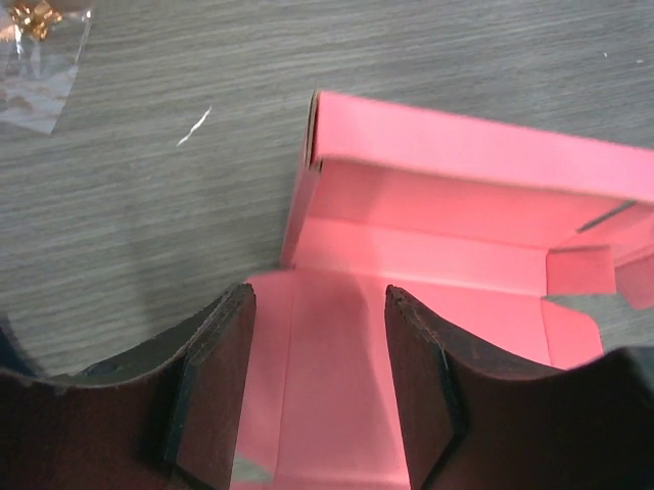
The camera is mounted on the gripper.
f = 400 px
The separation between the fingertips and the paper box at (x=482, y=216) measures 72 mm.
